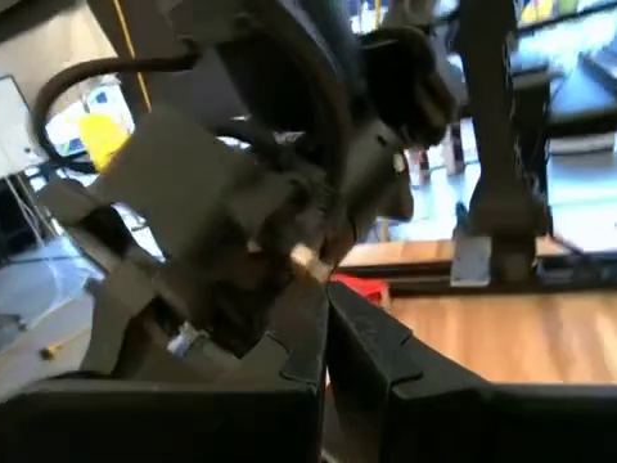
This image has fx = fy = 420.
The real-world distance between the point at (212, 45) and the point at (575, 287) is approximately twenty-two inches.
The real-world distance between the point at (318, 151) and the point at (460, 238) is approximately twenty-three inches.
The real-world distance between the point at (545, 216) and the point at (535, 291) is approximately four inches.
